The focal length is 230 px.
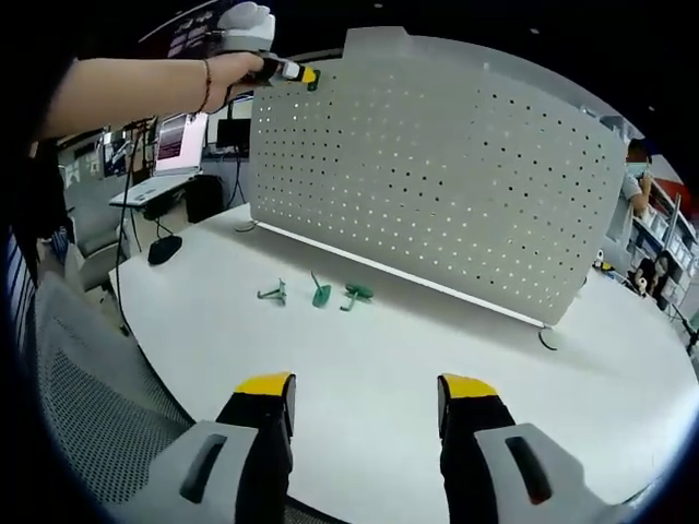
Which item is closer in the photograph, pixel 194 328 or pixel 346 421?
pixel 346 421

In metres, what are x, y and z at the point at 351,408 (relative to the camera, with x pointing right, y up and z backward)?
(-0.013, -0.141, -0.202)

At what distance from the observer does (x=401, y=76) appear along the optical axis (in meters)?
0.26

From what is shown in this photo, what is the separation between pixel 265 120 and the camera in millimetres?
383

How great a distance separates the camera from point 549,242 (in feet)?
0.89

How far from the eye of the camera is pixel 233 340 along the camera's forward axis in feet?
0.81

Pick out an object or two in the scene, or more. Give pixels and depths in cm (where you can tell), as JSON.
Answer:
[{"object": "laptop", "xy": [175, 141]}, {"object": "mesh chair", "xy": [98, 427]}, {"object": "plate", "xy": [437, 186], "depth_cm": 31.8}, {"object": "white table", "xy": [371, 393], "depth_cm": 22.0}, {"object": "green hook", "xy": [315, 81], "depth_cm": 28.8}]

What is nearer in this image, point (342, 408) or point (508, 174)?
point (342, 408)

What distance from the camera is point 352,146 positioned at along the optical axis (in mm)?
344

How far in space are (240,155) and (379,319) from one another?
101.51 inches

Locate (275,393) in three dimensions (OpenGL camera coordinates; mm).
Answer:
(-37, -53, -83)

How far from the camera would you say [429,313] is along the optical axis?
341 millimetres

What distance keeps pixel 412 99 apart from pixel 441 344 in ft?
1.16

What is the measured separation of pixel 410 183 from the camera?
33.5 centimetres

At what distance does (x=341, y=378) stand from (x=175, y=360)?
209 mm

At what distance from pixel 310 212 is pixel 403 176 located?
0.20 m

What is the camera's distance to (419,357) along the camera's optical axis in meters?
0.27

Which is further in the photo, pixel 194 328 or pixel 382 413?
pixel 194 328
